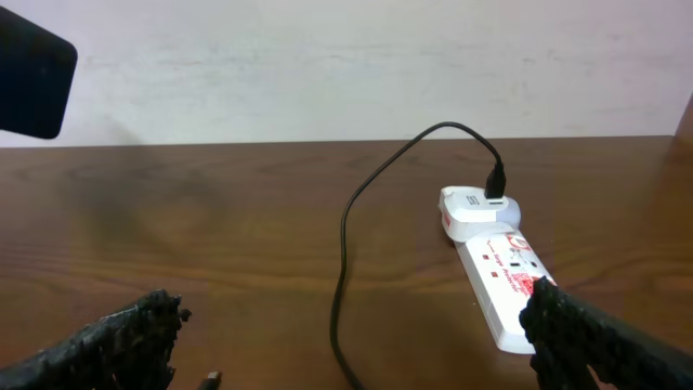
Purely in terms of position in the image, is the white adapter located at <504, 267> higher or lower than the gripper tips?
Higher
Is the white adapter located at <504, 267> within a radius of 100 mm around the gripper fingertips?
Nope
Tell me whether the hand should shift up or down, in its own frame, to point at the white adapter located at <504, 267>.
Down
